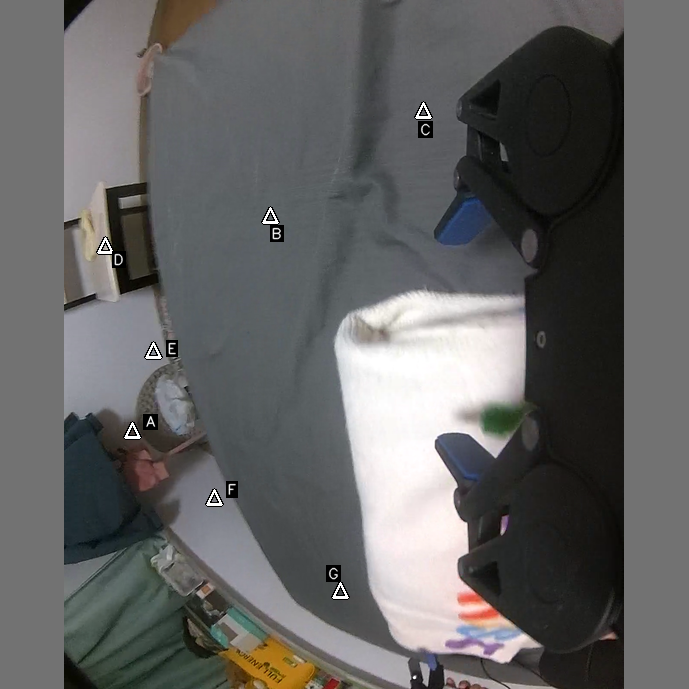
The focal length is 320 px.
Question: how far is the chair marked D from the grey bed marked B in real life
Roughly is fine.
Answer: 37 in

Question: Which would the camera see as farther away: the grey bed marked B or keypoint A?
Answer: keypoint A

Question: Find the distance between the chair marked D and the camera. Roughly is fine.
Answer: 30 in

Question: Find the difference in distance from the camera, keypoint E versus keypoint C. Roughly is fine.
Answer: 48 in

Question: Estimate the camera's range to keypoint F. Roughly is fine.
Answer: 50 in

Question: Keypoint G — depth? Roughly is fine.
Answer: 20 in

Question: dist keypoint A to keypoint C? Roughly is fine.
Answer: 69 in

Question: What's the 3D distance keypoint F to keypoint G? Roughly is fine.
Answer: 41 in

